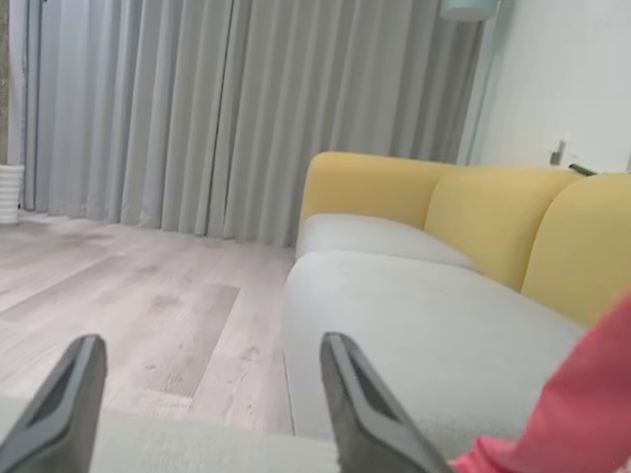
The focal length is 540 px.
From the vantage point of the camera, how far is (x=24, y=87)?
11.527 ft

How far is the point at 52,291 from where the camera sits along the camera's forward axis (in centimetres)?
187.3

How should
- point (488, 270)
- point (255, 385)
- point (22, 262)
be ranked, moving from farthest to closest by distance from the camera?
point (22, 262)
point (488, 270)
point (255, 385)

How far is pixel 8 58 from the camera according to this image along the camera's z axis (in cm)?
287.2

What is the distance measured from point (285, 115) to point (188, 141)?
65.9 centimetres

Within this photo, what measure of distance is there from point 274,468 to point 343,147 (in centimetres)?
341.4

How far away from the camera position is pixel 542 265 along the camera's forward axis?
1.624 meters

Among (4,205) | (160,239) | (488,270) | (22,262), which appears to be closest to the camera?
(488,270)

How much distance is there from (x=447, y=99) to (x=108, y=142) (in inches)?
86.88

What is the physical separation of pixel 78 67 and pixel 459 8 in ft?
7.626

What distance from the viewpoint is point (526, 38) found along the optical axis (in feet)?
9.662

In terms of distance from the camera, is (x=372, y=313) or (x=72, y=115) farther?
(x=72, y=115)

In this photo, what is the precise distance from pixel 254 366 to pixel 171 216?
7.733 ft

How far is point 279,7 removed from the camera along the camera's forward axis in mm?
3588

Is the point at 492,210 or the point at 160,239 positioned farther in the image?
the point at 160,239

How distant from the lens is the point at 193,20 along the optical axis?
3.558 metres

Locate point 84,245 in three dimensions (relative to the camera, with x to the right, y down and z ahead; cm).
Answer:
(-122.0, 3.5, 273.1)

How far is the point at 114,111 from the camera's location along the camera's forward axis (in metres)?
3.581

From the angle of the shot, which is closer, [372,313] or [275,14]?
[372,313]

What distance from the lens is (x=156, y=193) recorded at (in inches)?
143.89

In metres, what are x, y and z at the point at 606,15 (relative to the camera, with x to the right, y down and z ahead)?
(1.017, -0.776, 2.232)

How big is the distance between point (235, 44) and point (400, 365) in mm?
3236

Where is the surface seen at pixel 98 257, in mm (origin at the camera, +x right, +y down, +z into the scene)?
(-1059, 93, 2533)
